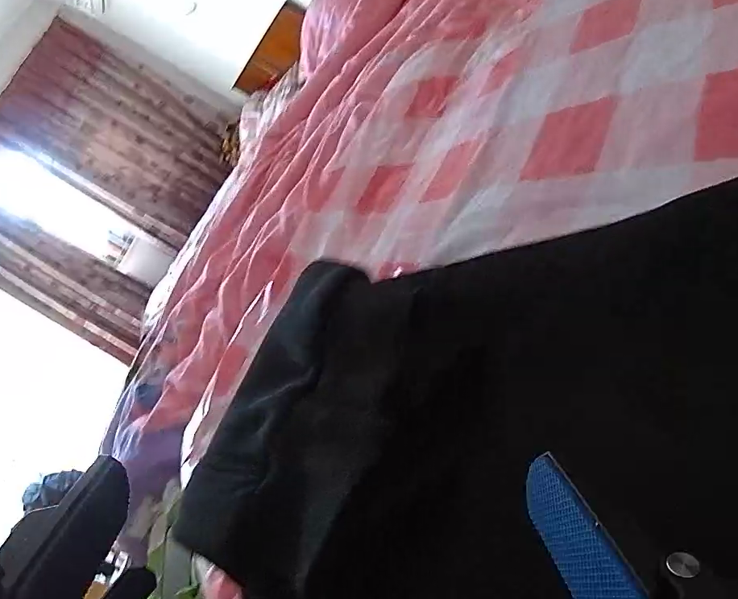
sensor-to-point [68, 441] distance (centimetres) = 309
depth separation point [707, 173] to point [168, 340] (centimetres) = 72
sensor-to-point [411, 248] distance (centimetres) = 38
point [411, 248]–point [267, 448] distance (centimetres) = 20
